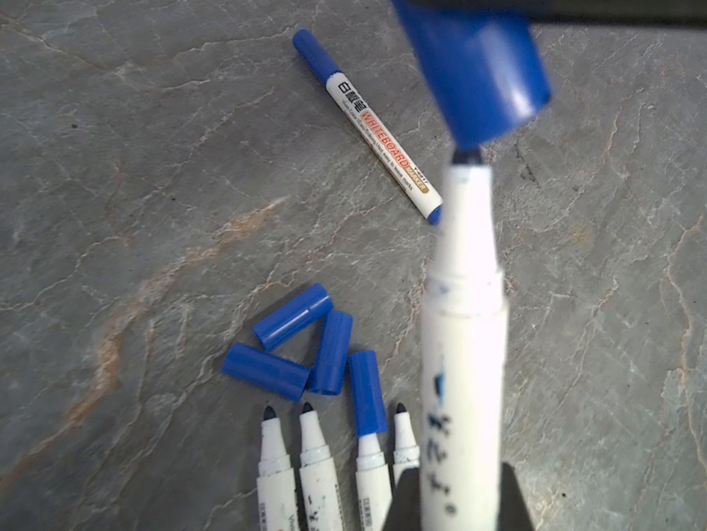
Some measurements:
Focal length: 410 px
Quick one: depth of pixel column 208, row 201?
Approximately 222 millimeters.
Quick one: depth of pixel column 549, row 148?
Approximately 271 millimeters.
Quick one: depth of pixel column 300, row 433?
Approximately 188 millimeters.
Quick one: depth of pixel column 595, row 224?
Approximately 253 millimeters.
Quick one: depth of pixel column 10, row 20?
Approximately 245 millimeters.
